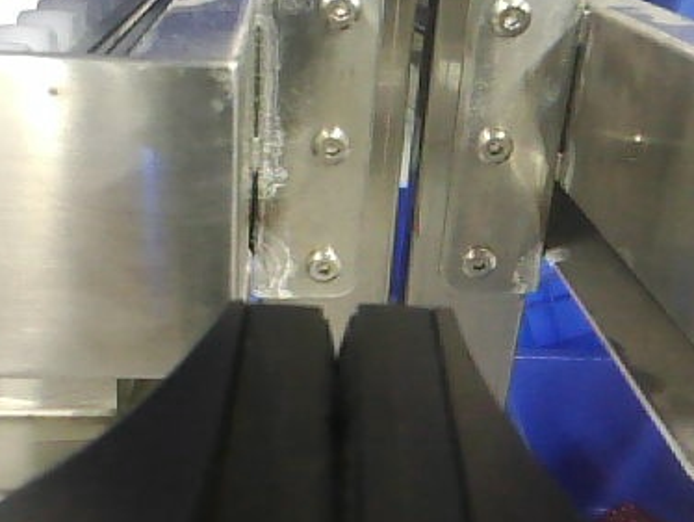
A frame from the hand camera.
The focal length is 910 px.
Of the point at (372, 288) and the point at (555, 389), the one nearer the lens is the point at (372, 288).
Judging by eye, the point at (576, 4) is 0.289 metres from the camera.
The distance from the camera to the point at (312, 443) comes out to 0.089 metres.
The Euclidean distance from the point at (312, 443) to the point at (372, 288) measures 0.251 metres.
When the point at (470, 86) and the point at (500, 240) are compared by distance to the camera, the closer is the point at (470, 86).
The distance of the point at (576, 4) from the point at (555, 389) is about 0.728 metres.
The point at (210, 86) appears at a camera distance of 0.160 metres.
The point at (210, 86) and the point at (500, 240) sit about 0.198 metres from each other.
